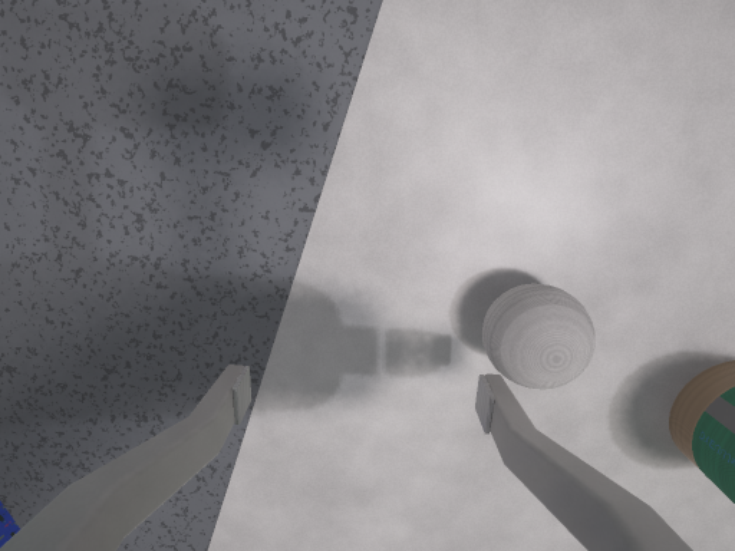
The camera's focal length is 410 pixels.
deeper of the ball located at (539,336) and the surface at (376,142): surface at (376,142)
the surface at (632,135) depth (cm): 15.9
range the surface at (286,98) to the ball located at (539,336) (cm): 13.0
real distance the surface at (392,138) to the surface at (632,135) (cm): 9.3
foreground pick, the surface at (540,118) vs the surface at (672,490): surface at (540,118)
d(the surface at (540,118), the surface at (672,490)) (cm): 18.9
Euclidean distance the surface at (376,142) to the surface at (346,349) (cm): 9.1
the surface at (392,138) z-depth (cm): 16.2
